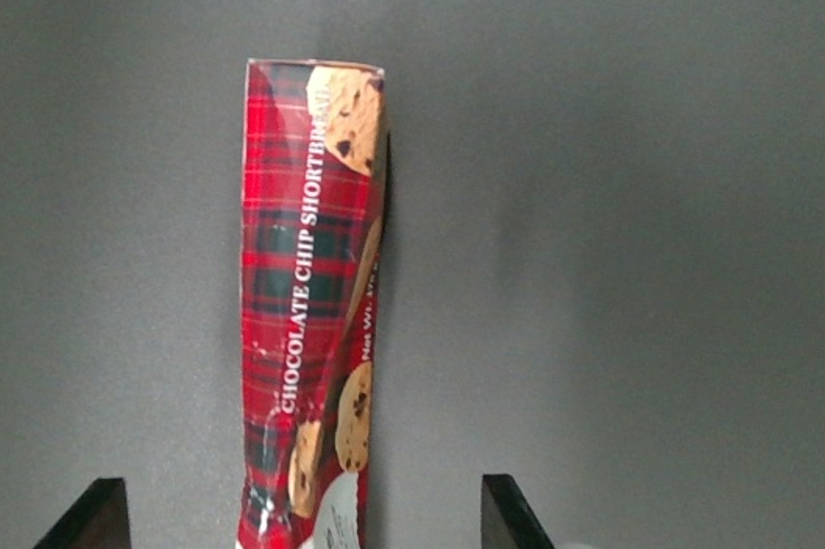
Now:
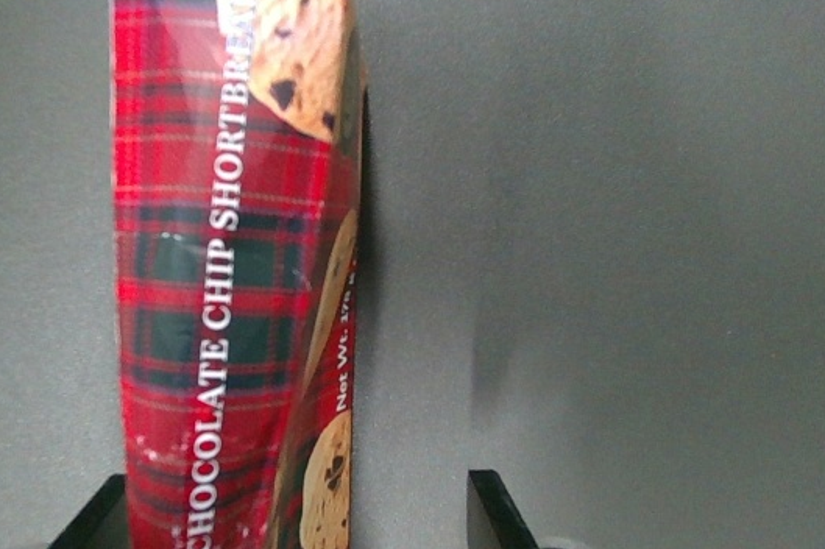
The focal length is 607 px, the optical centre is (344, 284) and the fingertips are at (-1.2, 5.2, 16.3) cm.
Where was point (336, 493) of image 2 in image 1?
[360, 420]
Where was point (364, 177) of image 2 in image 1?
[386, 192]
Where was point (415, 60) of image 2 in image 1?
[424, 111]
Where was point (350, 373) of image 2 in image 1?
[372, 334]
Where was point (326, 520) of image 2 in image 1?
[353, 437]
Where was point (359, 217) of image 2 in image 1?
[383, 219]
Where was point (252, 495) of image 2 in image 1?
[316, 383]
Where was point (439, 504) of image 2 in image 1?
[436, 437]
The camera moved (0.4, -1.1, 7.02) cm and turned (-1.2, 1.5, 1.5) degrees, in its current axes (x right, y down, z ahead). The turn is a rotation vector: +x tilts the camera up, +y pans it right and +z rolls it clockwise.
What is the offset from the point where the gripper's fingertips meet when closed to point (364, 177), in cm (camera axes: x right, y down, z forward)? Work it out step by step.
In image 1: (386, 192)
Lens distortion: small
Corrected for the turn = (386, 192) rotated by (1.2, -1.5, -1.5) degrees = (368, 178)
Shift in x = 368 − 364 = 4 px, too small to triangulate
Estimated depth ≈ 17.9 cm
Right of the camera = (x − centre x) × depth ÷ focal length = (364 − 344) × 17.9 ÷ 607 = 0.6 cm
Down from the camera = (y − centre y) × depth ÷ focal length = (177 − 284) × 17.9 ÷ 607 = -3.2 cm
From the fingertips = (right, down, depth) − fingertips = (0.6, -3.2, 17.9) − (-1.2, 5.2, 16.3) = (1.8, -8.4, 1.6) cm
Between the fingers? no
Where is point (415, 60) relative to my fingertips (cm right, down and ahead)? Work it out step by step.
In image 1: (424, 111)
Lens distortion: small
Corrected for the turn = (424, 111) rotated by (1.2, -1.5, -1.5) degrees = (404, 96)
Shift in y = 96 − 60 = 36 px
Pixels from centre = 96 − 284 = -188 px
Depth = (focal length × move down − pixels from centre × move ahead) ÷ shift = (607 × (-1.1) − (-188) × 7.02) ÷ 36 = (-667.7 − (-1319.76)) ÷ 36 = 652.06 ÷ 36 = 18.1 cm
Right of the camera = (x − centre x) × depth ÷ focal length = (415 − 344) × 18.1 ÷ 607 = 2.1 cm
Down from the camera = (y − centre y) × depth ÷ focal length = (60 − 284) × 18.1 ÷ 607 = -6.7 cm
From the fingertips = (right, down, depth) − fingertips = (2.1, -6.7, 18.1) − (-1.2, 5.2, 16.3) = (3.3, -11.9, 1.8) cm
Between the fingers? no
